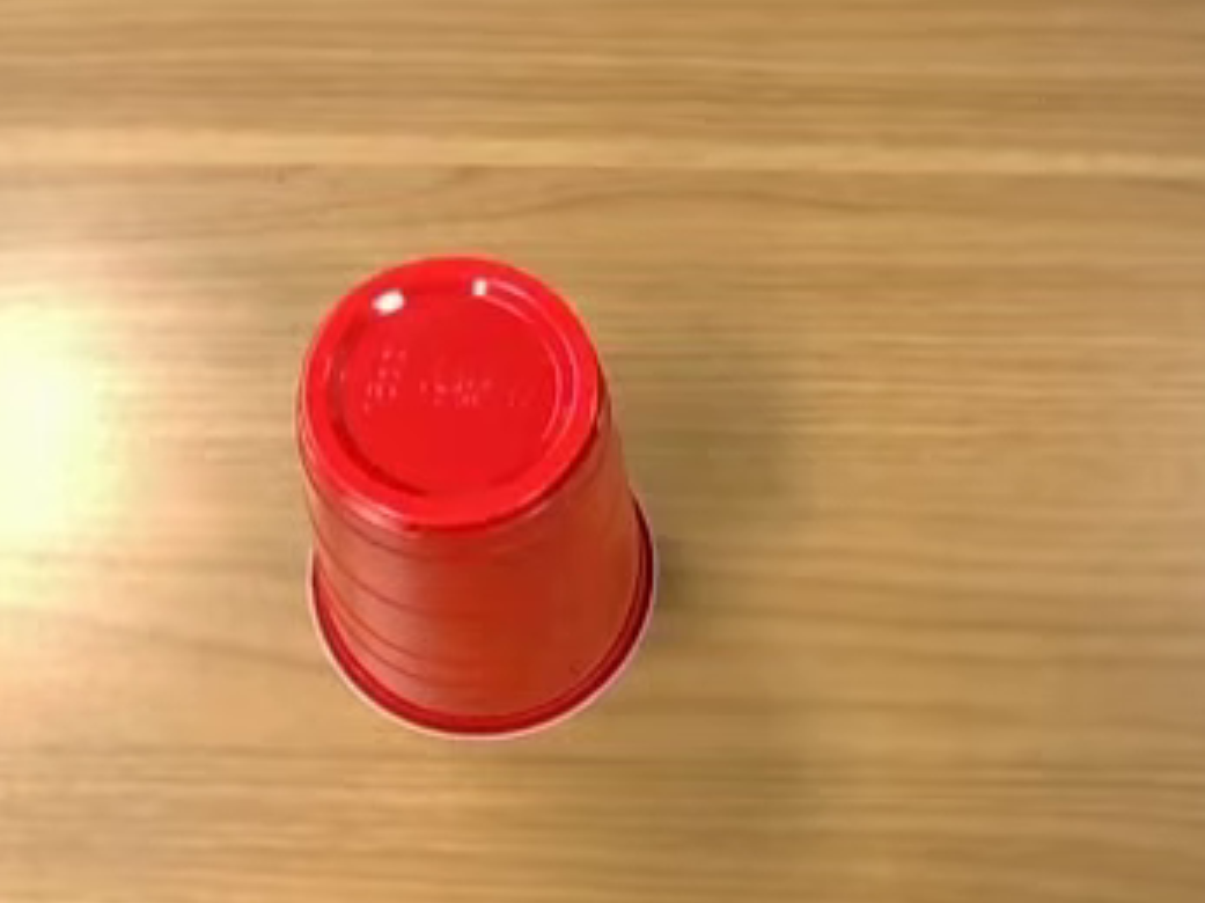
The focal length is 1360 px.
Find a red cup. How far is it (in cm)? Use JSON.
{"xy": [477, 522], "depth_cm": 26.7}
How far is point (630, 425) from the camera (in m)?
0.398
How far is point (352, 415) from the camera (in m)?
0.275
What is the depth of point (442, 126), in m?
0.435
